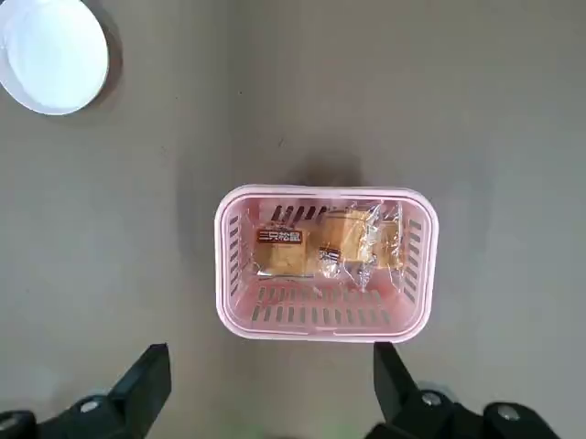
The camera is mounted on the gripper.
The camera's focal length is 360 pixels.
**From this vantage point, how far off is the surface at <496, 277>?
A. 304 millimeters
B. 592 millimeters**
B. 592 millimeters

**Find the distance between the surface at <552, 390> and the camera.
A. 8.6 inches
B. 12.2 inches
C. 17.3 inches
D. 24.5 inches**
D. 24.5 inches

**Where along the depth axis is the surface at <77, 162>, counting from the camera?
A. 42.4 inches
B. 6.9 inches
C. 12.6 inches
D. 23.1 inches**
D. 23.1 inches

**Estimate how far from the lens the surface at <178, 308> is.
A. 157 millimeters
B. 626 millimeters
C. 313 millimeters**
B. 626 millimeters

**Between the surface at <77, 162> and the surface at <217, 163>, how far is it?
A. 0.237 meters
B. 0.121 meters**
A. 0.237 meters

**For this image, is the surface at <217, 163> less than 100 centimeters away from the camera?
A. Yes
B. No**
A. Yes

